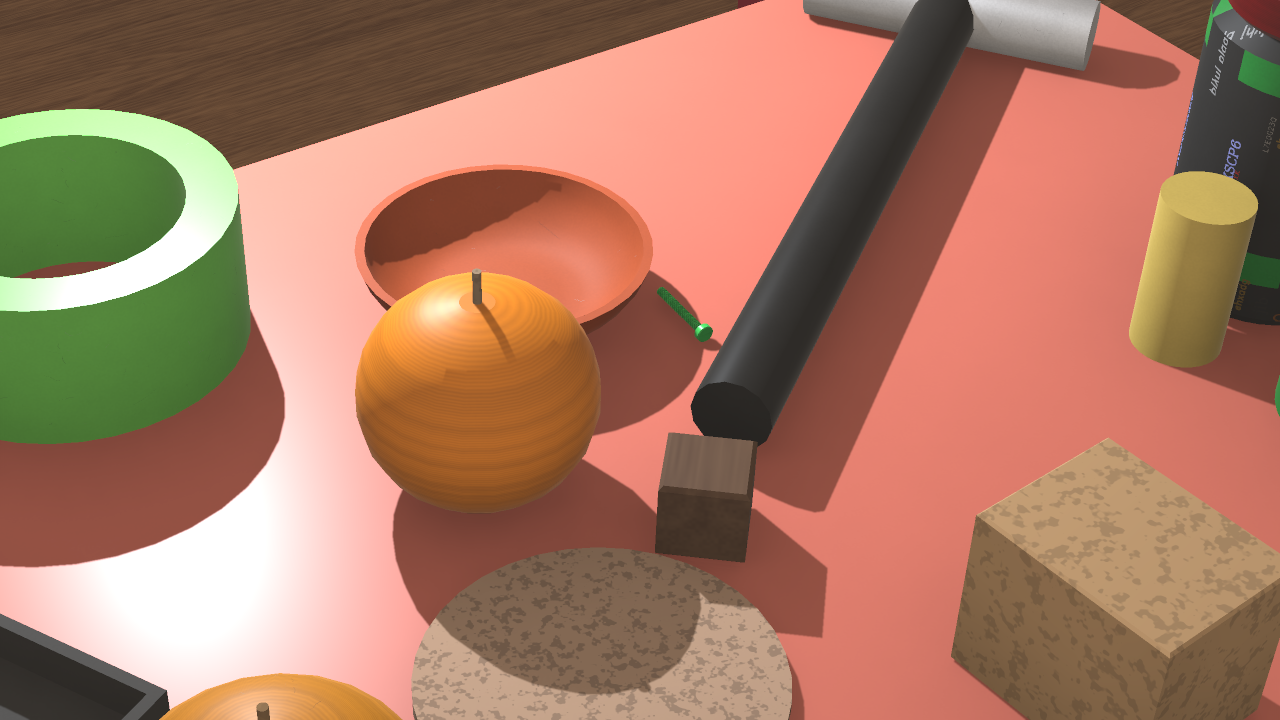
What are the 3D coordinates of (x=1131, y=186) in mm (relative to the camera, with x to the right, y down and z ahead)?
(172, -61, 738)

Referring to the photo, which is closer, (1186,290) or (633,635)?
(633,635)

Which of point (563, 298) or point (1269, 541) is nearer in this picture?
point (1269, 541)

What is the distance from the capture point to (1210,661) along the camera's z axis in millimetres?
504

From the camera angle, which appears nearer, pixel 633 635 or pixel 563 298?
pixel 633 635

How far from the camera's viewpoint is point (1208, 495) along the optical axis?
24.01 inches

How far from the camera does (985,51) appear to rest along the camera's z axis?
2.657 feet

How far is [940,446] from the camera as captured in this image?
2.044 feet

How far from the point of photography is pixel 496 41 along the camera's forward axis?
2452 mm

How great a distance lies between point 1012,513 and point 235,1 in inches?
83.29

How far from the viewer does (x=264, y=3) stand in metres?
2.504

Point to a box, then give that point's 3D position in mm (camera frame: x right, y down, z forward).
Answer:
[1117,598], at (114, 57, 500)

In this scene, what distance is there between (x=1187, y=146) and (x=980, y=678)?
20.8cm

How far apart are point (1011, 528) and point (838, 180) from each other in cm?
19.9

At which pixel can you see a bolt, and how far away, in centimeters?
(699,328), 65.6 centimeters

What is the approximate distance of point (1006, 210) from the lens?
723 millimetres

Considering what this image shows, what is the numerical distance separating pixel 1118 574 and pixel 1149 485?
36mm

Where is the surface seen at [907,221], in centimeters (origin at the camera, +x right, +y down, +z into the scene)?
(9.1, -4.7, 71.6)

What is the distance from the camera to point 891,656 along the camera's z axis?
555 millimetres
